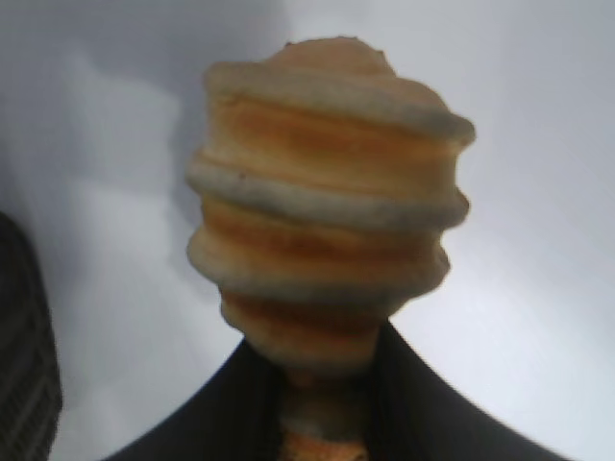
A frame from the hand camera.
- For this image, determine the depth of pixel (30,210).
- Roughly 29.4 cm.
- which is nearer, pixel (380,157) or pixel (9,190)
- Pixel (380,157).
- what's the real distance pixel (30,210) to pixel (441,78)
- Roughly 25.2 cm.
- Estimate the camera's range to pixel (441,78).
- Roughly 28.1 cm.
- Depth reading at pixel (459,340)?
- Roughly 30.0 cm.
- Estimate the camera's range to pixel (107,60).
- Roughly 28.3 cm.
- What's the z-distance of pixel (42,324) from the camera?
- Roughly 29.4 cm.
